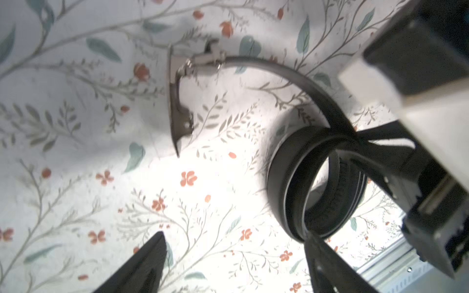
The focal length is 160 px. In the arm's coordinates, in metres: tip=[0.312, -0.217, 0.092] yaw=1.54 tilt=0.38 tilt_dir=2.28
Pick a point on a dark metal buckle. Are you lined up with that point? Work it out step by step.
Dark metal buckle: pixel (182, 123)
Going straight down, the gripper lands at: (213, 182)
Offset right in the picture ≈ -0.027 m
Offset up in the picture ≈ 0.057 m
Picture right, in the arm's axes = (cos(yaw), sin(yaw)) = (cos(1.54), sin(1.54)) = (0.031, 1.000)
Picture up, in the arm's axes = (-sin(yaw), cos(yaw)) = (-1.000, 0.031)
Move = offset right · picture right + offset up · picture up = -0.027 · (0.031, 1.000) + 0.057 · (-1.000, 0.031) = (-0.058, -0.025) m
Target = tip + move = (0.312, -0.217) + (-0.058, -0.025) = (0.254, -0.242) m
Distance to move = √((-0.058)² + (-0.025)²) = 0.063 m
Lined up (within 0.02 m)? 0.063 ≥ 0.02, so no
